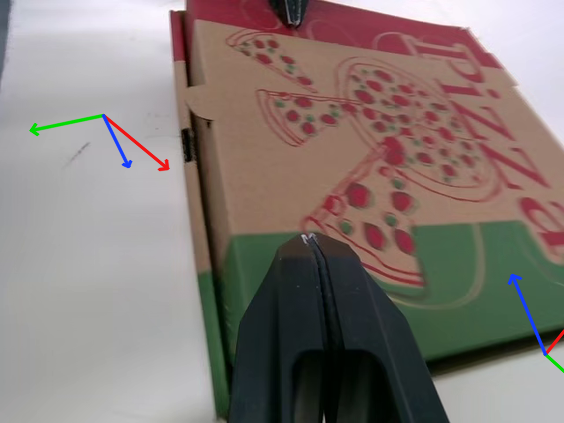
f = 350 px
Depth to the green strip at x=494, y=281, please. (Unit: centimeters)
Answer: It's 13.1 cm away.
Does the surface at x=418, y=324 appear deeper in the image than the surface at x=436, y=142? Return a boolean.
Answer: False
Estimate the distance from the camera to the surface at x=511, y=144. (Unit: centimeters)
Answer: Roughly 19.1 cm from the viewpoint.
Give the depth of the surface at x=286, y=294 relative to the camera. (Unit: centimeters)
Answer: 6.7 cm.
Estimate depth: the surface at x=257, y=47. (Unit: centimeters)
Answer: It's about 16.9 cm away.
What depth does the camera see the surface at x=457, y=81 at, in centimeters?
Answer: Its depth is about 21.3 cm.
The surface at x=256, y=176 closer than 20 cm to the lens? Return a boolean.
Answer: True
